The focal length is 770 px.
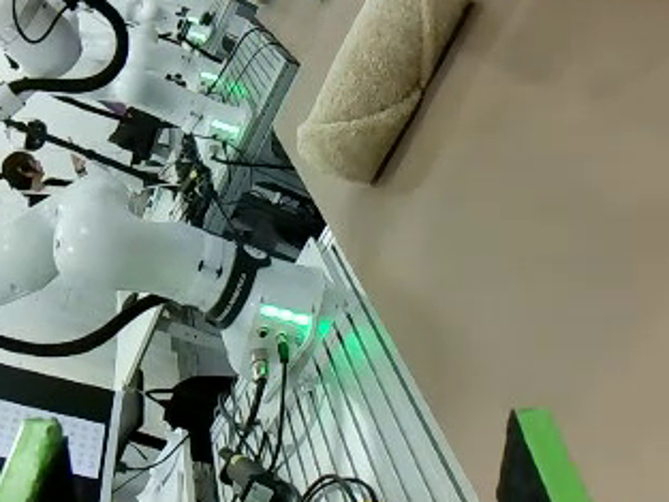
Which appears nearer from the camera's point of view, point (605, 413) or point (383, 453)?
point (605, 413)

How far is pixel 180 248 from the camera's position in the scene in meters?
1.07

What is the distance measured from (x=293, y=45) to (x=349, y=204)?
4.844ft

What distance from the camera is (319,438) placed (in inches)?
38.51

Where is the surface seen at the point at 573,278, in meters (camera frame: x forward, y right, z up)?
(0.445, 0.141, -0.017)

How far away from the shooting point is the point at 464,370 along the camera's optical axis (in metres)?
0.51

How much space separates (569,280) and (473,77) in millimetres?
273

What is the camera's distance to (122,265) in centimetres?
101.9

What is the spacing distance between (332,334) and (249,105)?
1457 mm

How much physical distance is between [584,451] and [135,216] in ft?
2.59

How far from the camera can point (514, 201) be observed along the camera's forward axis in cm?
53.3

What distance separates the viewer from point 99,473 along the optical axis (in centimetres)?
130.6

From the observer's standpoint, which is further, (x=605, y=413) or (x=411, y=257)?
(x=411, y=257)

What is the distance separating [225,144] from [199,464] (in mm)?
1157

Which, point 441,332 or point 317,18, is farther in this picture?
point 317,18

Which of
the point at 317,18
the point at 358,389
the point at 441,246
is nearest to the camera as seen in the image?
the point at 441,246

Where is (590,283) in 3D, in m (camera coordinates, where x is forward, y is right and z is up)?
(0.430, 0.147, -0.019)

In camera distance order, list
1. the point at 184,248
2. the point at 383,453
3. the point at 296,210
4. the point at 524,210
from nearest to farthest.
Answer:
the point at 524,210
the point at 383,453
the point at 184,248
the point at 296,210

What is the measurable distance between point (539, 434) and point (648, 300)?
28.8cm

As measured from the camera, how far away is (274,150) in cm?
219.9

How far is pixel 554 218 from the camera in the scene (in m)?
0.48

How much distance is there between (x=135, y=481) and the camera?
1518mm

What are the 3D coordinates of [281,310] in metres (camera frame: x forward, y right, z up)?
(1.093, -0.075, -0.084)
